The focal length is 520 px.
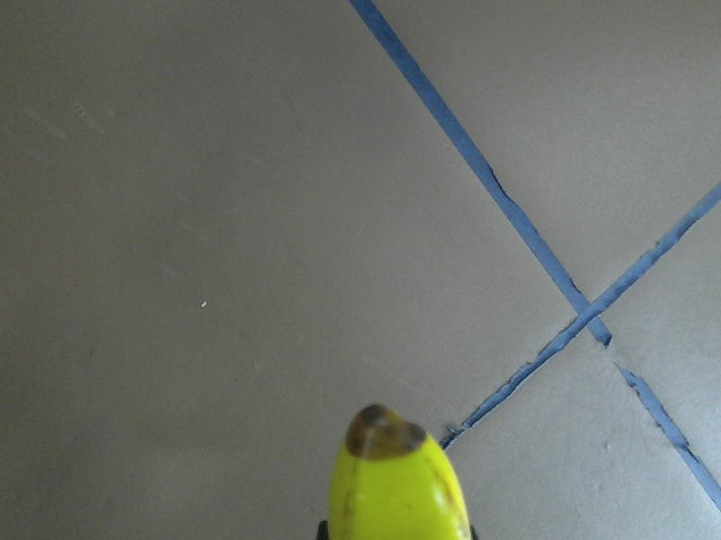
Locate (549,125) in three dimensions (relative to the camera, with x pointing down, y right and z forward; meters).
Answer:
(-0.086, 0.109, 0.305)

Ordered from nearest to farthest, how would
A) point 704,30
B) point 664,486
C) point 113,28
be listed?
point 113,28 < point 704,30 < point 664,486

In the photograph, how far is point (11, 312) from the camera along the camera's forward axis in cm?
26.2

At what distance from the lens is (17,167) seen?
254mm

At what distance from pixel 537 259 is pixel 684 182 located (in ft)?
0.357

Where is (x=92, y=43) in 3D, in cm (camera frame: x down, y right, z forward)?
(-11.2, -13.0, 25.3)

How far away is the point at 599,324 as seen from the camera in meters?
0.330

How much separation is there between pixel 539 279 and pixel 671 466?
0.559ft

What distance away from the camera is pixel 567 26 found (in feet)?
0.981

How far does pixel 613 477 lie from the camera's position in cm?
34.8

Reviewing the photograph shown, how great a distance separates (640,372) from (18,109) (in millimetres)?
386

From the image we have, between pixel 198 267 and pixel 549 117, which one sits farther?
pixel 549 117

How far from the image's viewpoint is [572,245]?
319mm

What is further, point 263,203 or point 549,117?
point 549,117

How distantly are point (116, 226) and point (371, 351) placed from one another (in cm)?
15.2

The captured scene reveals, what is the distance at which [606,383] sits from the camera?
33.7 centimetres

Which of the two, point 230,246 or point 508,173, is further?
point 508,173

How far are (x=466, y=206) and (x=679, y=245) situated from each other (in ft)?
0.484

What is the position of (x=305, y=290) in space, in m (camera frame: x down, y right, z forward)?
(0.010, -0.031, 0.290)

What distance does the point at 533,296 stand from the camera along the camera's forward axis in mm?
318

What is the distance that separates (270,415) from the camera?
0.972ft

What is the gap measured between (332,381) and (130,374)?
10.9cm

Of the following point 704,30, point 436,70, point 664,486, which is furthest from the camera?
point 664,486
